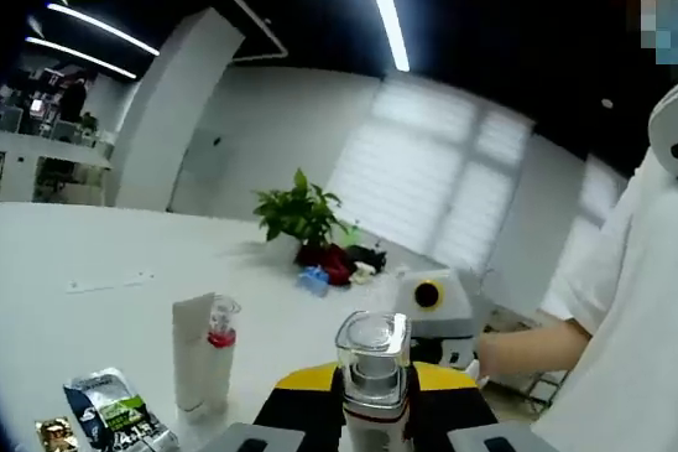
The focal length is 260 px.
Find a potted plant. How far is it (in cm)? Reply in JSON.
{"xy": [298, 213], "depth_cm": 101.8}
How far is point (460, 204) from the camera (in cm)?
220.8
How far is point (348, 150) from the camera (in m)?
2.394
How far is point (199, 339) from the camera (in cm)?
22.5
